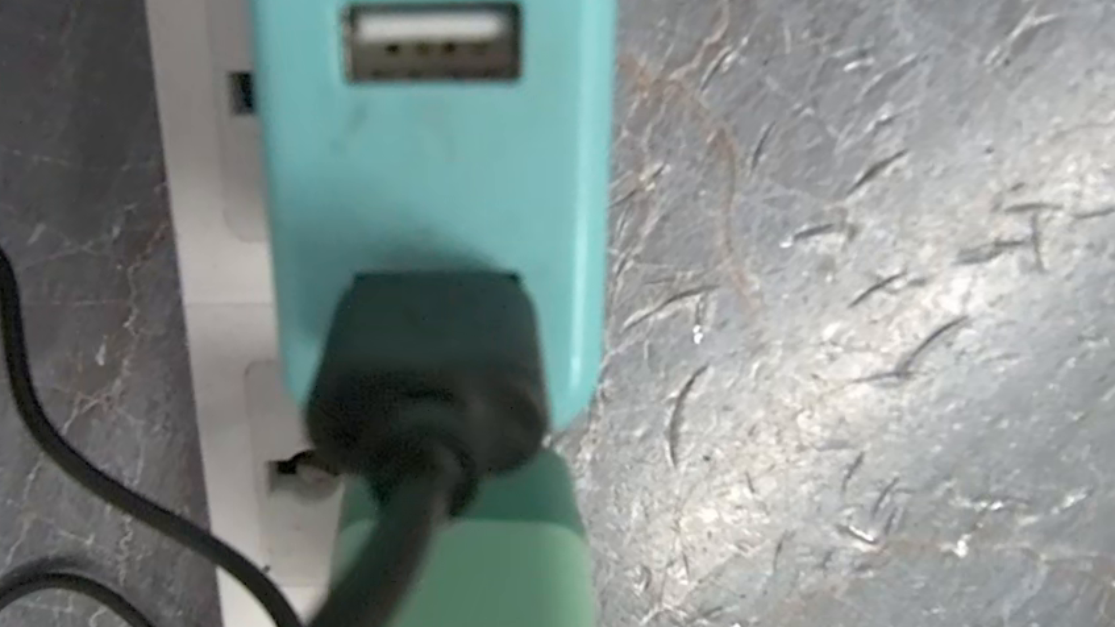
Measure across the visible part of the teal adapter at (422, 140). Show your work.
True size ~ 2.9 cm
Edges: (263, 140), (610, 140)
Size in the image = 610 - 263 = 347 px
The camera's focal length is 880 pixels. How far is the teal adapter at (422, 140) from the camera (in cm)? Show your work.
Depth = focal length * true size / size in the image = 880 * 2.9 / 347 = 7.4 cm
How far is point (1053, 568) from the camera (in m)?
0.163
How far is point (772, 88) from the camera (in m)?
0.134
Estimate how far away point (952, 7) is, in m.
0.129
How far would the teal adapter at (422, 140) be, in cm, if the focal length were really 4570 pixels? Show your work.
Depth = focal length * true size / size in the image = 4570 * 2.9 / 347 = 38.2 cm
